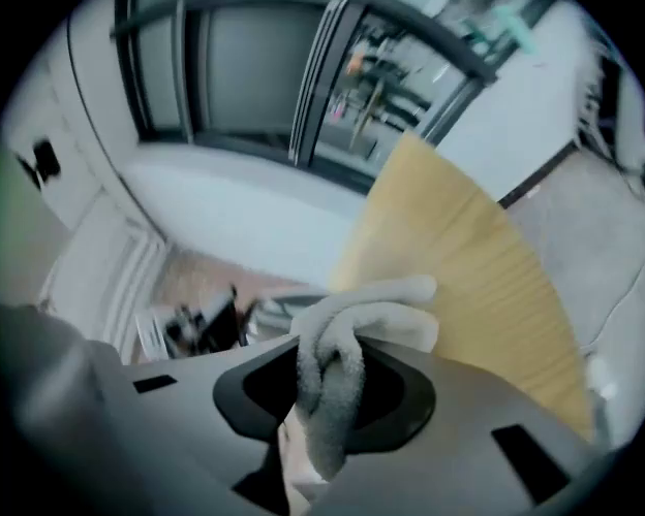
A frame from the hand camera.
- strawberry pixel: no strawberry visible
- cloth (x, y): (357, 325)
